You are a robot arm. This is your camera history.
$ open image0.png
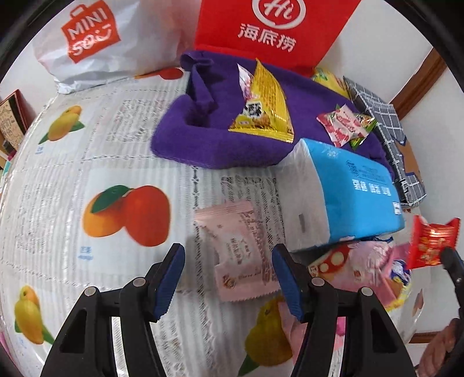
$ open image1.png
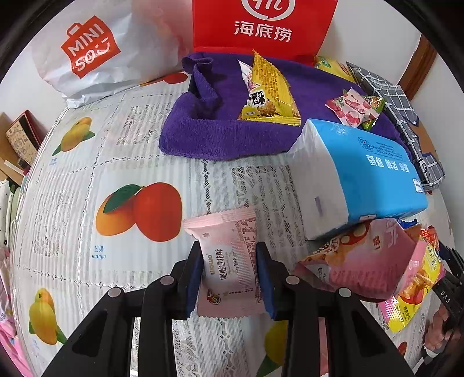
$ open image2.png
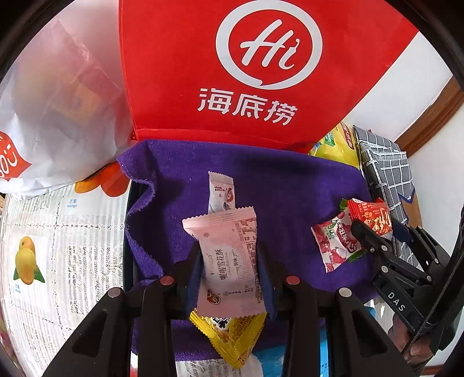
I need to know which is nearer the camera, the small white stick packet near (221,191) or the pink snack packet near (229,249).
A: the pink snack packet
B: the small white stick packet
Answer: A
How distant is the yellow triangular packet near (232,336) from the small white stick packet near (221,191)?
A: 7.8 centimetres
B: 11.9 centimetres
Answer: B
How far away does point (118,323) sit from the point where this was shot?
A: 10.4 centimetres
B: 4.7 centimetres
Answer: B
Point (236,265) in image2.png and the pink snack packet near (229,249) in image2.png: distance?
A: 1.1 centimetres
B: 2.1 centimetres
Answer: A
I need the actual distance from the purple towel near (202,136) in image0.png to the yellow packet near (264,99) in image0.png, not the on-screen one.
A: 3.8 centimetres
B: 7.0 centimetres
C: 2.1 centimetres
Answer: B
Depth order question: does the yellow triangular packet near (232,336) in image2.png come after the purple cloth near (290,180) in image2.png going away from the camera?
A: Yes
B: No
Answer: B
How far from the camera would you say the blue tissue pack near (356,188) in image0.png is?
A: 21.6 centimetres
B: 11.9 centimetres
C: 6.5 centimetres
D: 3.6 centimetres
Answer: B
